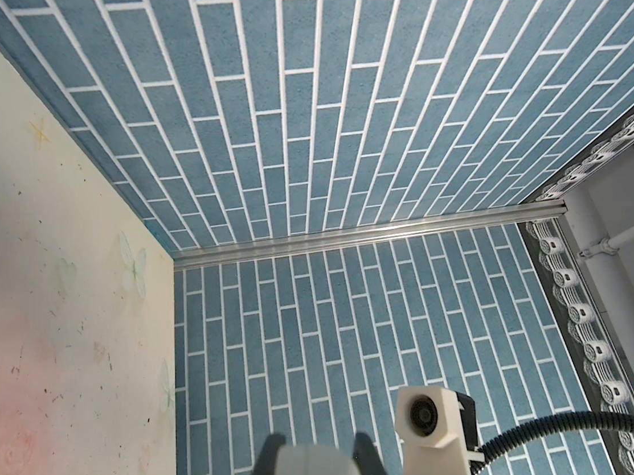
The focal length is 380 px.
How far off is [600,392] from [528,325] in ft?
0.581

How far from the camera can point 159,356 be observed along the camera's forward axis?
655 millimetres

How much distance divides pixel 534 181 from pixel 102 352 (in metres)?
0.844

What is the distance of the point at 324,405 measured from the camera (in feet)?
2.575

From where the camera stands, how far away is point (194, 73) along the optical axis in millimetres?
430

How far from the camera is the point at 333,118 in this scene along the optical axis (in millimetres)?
538

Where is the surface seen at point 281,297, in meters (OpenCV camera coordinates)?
(-0.081, 0.126, 0.859)

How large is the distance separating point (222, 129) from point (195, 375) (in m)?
0.504

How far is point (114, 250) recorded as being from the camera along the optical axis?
52.6cm

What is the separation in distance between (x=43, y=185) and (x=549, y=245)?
99.7 centimetres

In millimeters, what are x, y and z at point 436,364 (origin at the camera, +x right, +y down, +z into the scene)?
(252, 252, 819)

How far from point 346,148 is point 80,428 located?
1.561ft

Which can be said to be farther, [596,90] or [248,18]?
[596,90]

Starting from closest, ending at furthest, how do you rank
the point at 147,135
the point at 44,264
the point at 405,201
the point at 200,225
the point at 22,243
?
the point at 22,243, the point at 44,264, the point at 147,135, the point at 200,225, the point at 405,201

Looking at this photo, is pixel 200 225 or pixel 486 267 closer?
pixel 200 225

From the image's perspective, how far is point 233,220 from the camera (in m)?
0.768

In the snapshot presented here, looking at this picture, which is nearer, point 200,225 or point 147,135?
point 147,135

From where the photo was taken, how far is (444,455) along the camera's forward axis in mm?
204

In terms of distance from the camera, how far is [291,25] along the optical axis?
1.291 feet

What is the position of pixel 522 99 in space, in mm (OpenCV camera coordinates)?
(303, -190, 561)

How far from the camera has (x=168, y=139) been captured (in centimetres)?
52.0

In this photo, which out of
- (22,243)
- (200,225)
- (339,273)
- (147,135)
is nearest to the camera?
(22,243)

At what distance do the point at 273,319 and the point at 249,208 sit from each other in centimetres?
24.7
